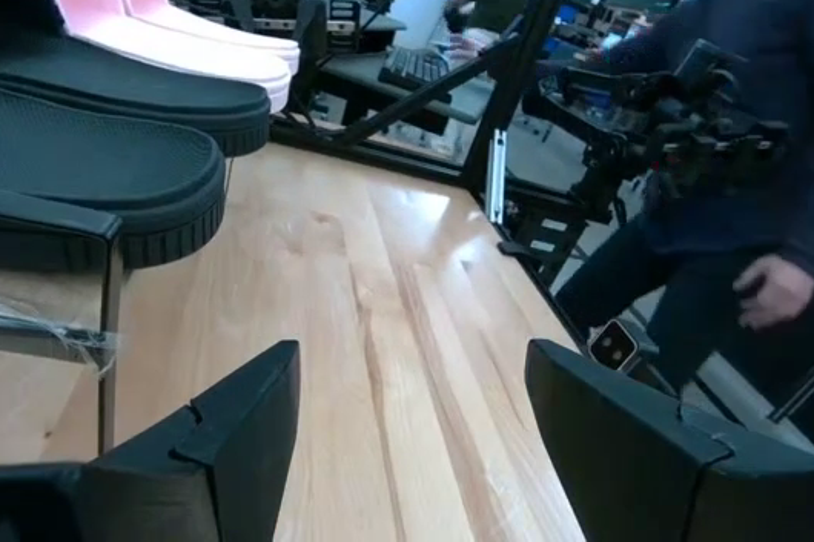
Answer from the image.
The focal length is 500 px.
To bring the tool in line with the pink slide at (99,25), nudge it left.
In the camera picture, the jaws need to travel toward the pink slide at (99,25) by going up.
The along-axis distance from the fingertips to the pink slide at (99,25) works out to 24 cm.
